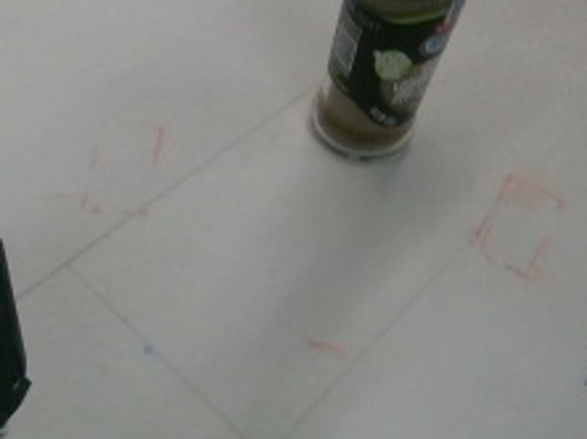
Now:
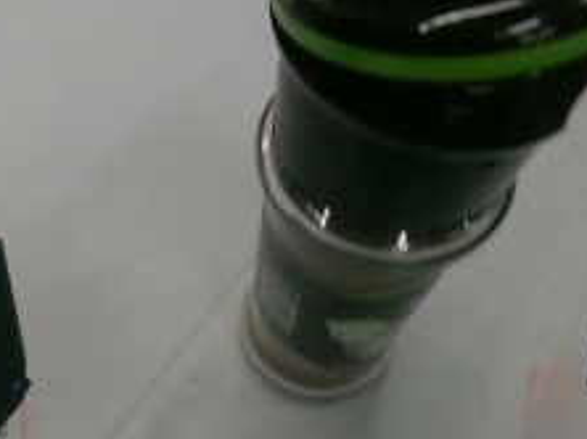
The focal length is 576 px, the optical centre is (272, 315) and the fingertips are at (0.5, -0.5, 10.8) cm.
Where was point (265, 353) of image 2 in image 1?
[327, 116]
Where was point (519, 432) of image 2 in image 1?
[491, 207]
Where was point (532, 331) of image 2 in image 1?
[514, 154]
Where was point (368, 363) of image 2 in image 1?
[394, 125]
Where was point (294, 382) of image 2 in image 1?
[343, 143]
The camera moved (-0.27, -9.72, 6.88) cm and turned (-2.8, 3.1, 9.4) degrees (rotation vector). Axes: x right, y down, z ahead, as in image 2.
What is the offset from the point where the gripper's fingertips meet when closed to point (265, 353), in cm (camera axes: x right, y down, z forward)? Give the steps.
Match in image 1: (327, 116)
Lens distortion: small
Corrected for the turn = (327, 116) rotated by (2.8, -3.1, -9.4) degrees = (260, 81)
Shift in y = 81 - 353 = -272 px
Pixels from centre = 81 - 315 = -234 px
Depth = (focal length × move down - pixels from centre × move ahead) / shift = (576 × (-9.72) - (-234) × 6.88) / (-272) = (-5598.72 - (-1609.92)) / (-272) = -3988.8 / (-272) = 14.7 cm
Right of the camera = (x - centre x) × depth / focal length = (265 - 272) × 14.7 / 576 = -0.2 cm
Down from the camera = (y - centre y) × depth / focal length = (353 - 315) × 14.7 / 576 = 1.0 cm
From the fingertips = (right, down, depth) - fingertips = (-0.2, 1.0, 14.7) - (0.5, -0.5, 10.8) = (-0.7, 1.5, 3.9) cm
Would the fingertips close on that exact spot? no
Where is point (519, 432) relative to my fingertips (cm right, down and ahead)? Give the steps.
Match in image 1: (491, 207)
Lens distortion: small
Corrected for the turn = (491, 207) rotated by (2.8, -3.1, -9.4) degrees = (436, 148)
Shift in y = 148 - 432 = -284 px
Pixels from centre = 148 - 315 = -167 px
Depth = (focal length × move down - pixels from centre × move ahead) / shift = (576 × (-9.72) - (-167) × 6.88) / (-284) = (-5598.72 - (-1148.96)) / (-284) = -4449.76 / (-284) = 15.7 cm
Right of the camera = (x - centre x) × depth / focal length = (519 - 272) × 15.7 / 576 = 6.7 cm
Down from the camera = (y - centre y) × depth / focal length = (432 - 315) × 15.7 / 576 = 3.2 cm
From the fingertips = (right, down, depth) - fingertips = (6.7, 3.2, 15.7) - (0.5, -0.5, 10.8) = (6.2, 3.7, 4.9) cm
Would the fingertips close on that exact spot? no
